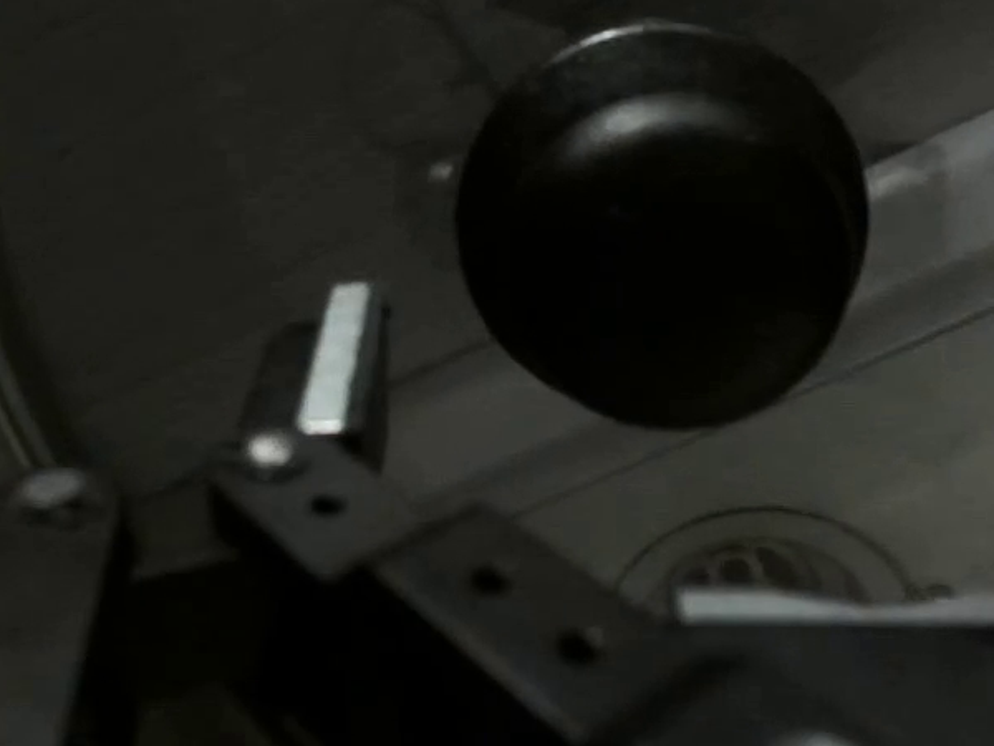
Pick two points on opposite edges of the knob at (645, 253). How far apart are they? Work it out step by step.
Real size ≈ 5.2 cm
Opposite edges: (573, 399), (753, 40)
Apparent size = sqrt((753 - 573)^2 + (399 - 40)^2) = 402 px
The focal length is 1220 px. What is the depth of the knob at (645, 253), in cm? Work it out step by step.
Distance from the camera = focal length * real size / apparent size = 1220 * 5.2 / 402 = 15.8 cm
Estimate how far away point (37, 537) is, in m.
0.101
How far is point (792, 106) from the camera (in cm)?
15.3
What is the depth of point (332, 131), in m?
0.227
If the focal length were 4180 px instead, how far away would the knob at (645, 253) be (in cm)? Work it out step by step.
Distance from the camera = focal length * real size / apparent size = 4180 * 5.2 / 402 = 54.1 cm
